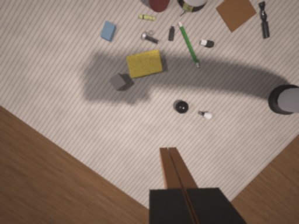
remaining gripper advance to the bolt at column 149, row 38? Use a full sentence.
Along the gripper's pointing direction, the bolt at column 149, row 38 lies ahead of the fingertips by 0.240 m.
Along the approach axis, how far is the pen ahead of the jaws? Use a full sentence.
Looking down the gripper's axis, the fingertips are behind the pen by 0.247 m.
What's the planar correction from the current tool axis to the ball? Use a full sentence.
The in-plane displacement between the gripper axis and the ball amounts to 0.070 m right and 0.040 m up.
